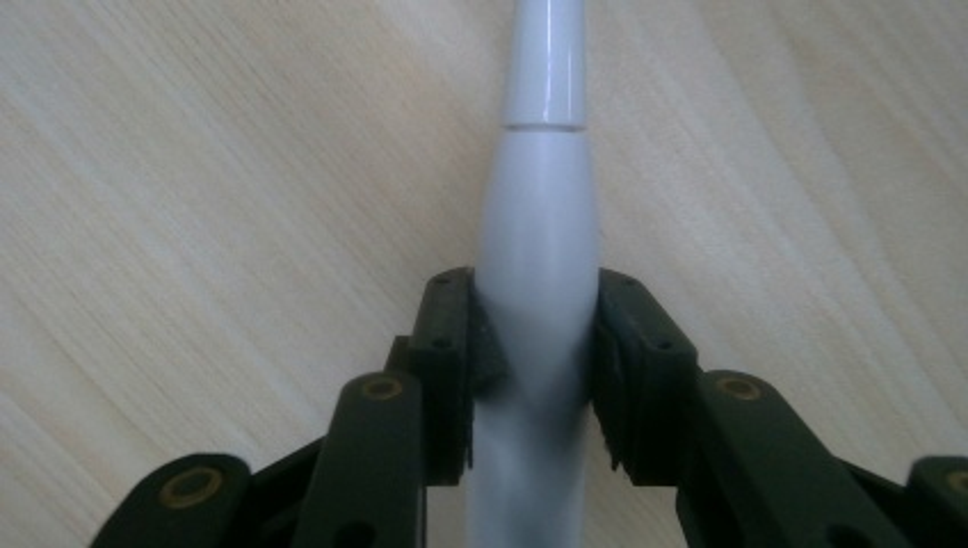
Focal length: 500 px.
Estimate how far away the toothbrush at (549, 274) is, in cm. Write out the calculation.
Real span ≈ 2.1 cm
Opposite edges: (475, 272), (596, 276)
Span in the image = √((596 - 475)² + (276 - 272)²) = 121 px
Depth = focal length · real span / span in the image = 500 · 2.1 / 121 = 8.7 cm
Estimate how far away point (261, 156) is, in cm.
12.0
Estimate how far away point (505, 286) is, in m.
0.086
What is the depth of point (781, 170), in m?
0.115
